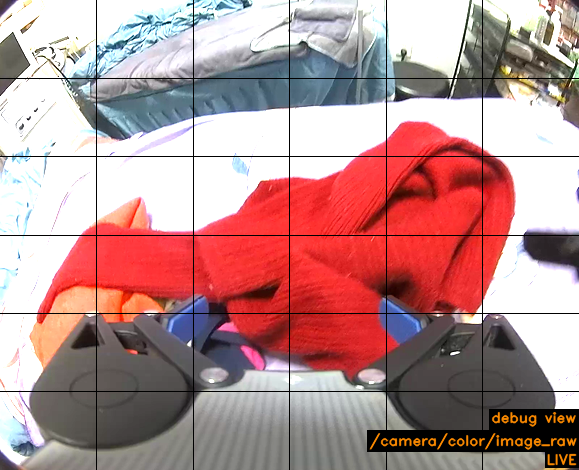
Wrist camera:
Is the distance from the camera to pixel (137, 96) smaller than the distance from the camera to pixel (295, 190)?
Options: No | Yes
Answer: No
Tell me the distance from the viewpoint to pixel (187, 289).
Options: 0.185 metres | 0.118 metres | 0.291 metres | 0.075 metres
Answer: 0.291 metres
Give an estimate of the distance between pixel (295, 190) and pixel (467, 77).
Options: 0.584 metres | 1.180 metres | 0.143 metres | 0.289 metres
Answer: 1.180 metres
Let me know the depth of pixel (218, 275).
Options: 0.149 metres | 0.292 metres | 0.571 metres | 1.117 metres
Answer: 0.292 metres
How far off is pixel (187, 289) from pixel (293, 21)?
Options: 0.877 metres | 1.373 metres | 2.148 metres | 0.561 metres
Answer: 0.877 metres
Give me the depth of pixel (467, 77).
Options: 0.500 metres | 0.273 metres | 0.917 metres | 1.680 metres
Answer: 0.917 metres
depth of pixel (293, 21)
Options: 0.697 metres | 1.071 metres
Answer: 0.697 metres
